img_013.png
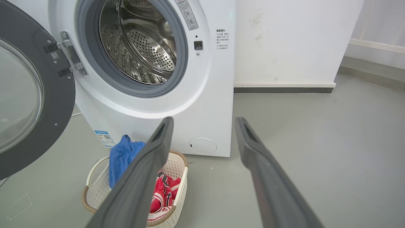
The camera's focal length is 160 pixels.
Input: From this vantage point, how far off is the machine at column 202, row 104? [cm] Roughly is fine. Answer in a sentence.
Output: The scene depth at the machine at column 202, row 104 is 52 cm.
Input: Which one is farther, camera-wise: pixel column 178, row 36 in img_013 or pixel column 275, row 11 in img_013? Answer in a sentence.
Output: Measured from the camera, the farther of pixel column 178, row 36 in img_013 and pixel column 275, row 11 in img_013 is pixel column 275, row 11 in img_013.
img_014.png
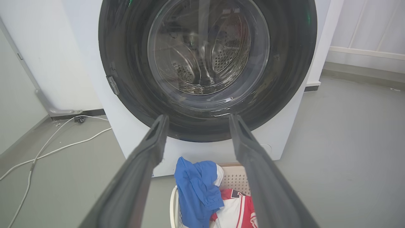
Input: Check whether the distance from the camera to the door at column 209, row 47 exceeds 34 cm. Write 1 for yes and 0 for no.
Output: 1
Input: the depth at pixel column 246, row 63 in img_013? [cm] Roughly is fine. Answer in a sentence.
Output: The camera sees pixel column 246, row 63 in img_013 at a depth of 101 cm.
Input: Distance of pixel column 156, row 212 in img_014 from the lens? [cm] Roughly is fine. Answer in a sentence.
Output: The estimated depth of pixel column 156, row 212 in img_014 from the camera is 54 cm.
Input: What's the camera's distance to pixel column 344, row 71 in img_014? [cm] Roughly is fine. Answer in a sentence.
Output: Measured from the camera, pixel column 344, row 71 in img_014 is 143 cm away.
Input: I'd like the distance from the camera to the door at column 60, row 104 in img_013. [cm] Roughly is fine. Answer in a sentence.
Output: The depth of the door at column 60, row 104 in img_013 is 47 cm.
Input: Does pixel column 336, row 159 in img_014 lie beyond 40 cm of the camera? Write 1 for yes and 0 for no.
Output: 1
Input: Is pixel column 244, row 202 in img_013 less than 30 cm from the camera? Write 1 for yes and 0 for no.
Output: 0
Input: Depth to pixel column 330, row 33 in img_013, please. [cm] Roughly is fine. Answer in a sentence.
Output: The image puts pixel column 330, row 33 in img_013 at a depth of 85 cm.
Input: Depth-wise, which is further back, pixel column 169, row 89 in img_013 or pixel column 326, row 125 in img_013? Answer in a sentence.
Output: Looking at pixel column 169, row 89 in img_013 and pixel column 326, row 125 in img_013, the one further back is pixel column 326, row 125 in img_013.
